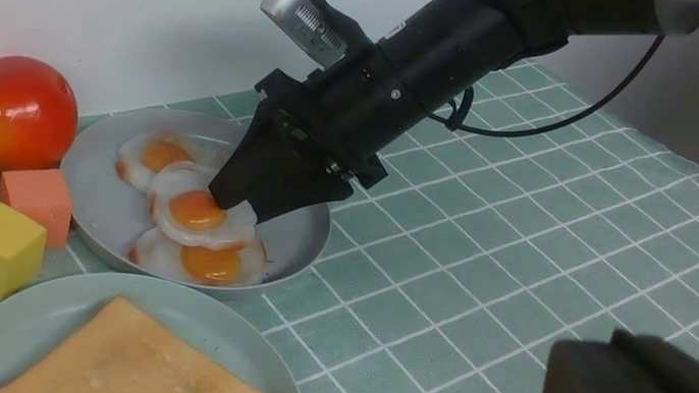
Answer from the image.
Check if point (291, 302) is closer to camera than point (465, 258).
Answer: yes
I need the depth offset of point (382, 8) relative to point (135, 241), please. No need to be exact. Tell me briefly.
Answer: Around 0.23 m, I think.
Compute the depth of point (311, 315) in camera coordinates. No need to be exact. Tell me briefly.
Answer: Around 0.62 m.
